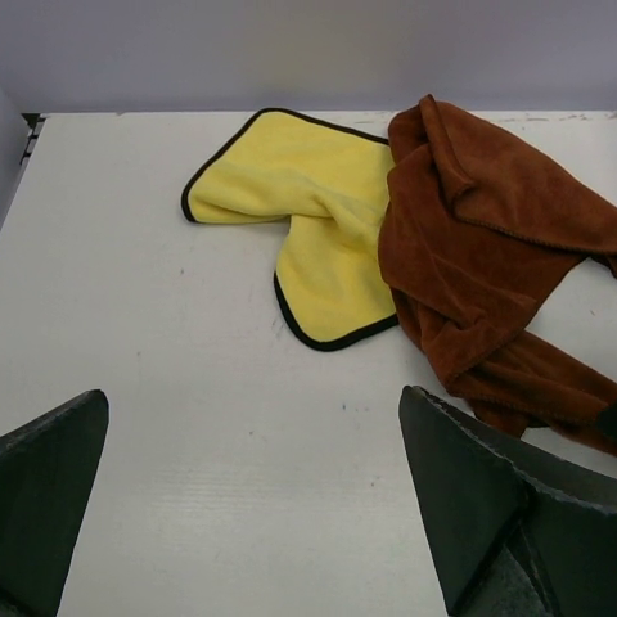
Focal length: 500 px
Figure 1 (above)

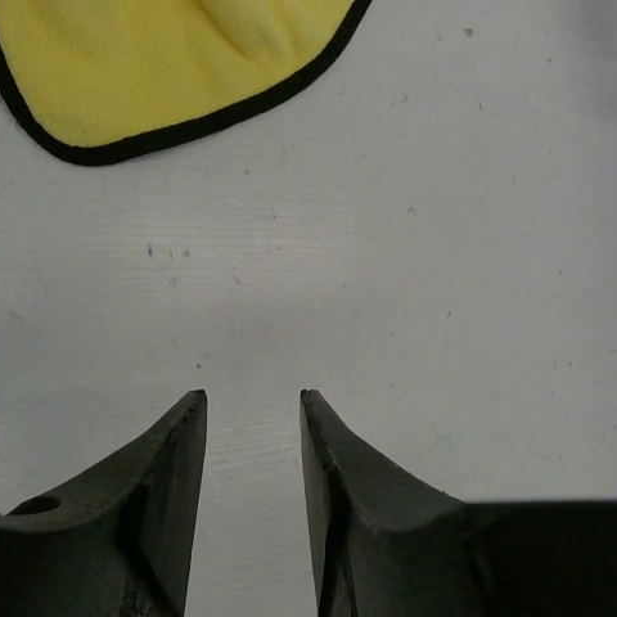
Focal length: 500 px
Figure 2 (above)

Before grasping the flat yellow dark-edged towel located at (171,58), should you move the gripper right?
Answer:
no
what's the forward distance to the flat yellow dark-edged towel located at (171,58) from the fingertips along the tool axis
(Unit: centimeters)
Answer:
18.0 cm
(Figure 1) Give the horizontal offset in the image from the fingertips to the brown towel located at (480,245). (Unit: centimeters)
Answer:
right 19.4 cm
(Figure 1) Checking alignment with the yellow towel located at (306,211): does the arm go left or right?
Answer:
right
